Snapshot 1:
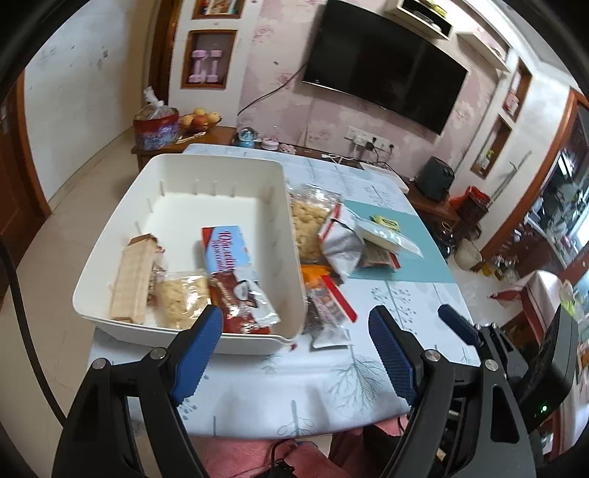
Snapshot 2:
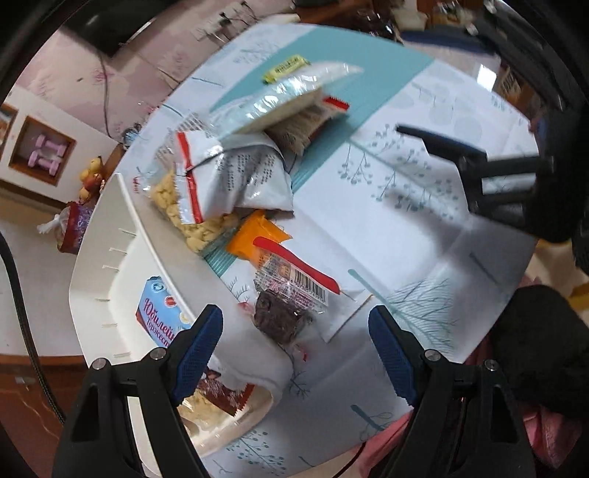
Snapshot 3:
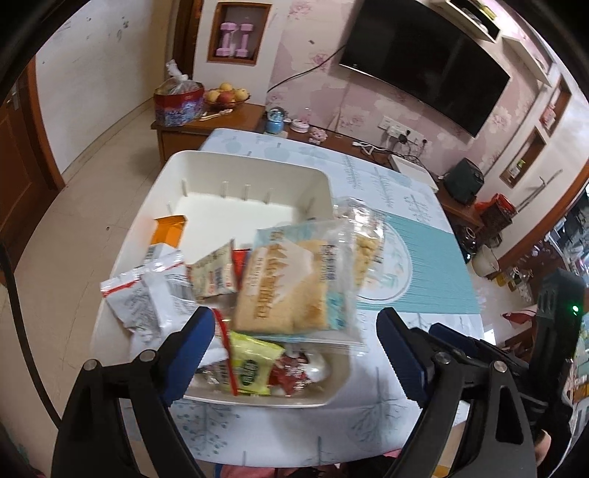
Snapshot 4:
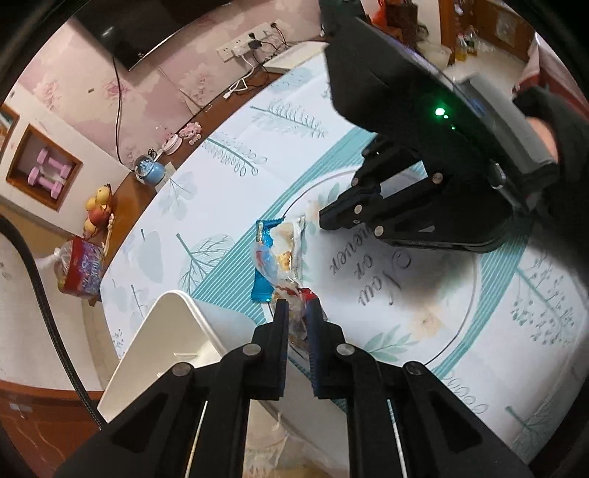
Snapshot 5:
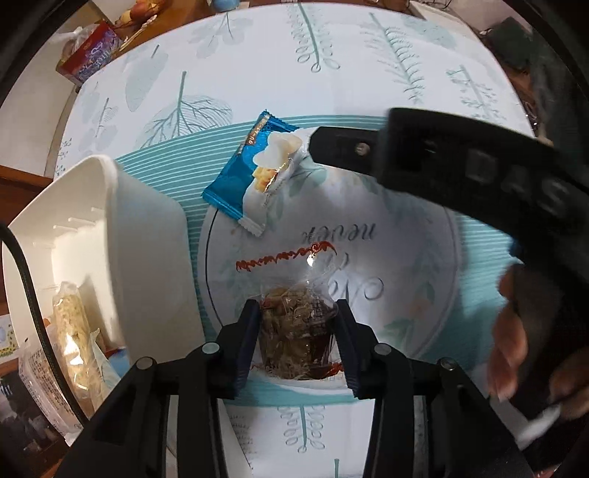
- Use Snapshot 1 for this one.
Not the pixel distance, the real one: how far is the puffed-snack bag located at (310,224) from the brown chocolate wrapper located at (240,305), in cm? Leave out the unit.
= 17.1
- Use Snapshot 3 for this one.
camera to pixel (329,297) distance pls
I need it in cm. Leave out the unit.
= 20.9
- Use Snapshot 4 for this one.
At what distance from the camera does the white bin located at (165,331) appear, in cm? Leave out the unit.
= 15.0
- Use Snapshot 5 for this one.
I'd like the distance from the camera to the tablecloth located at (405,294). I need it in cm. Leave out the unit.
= 14.9
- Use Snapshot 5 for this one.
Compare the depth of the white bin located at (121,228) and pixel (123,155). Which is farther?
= pixel (123,155)
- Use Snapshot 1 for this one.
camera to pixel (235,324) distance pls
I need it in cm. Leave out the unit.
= 22.1
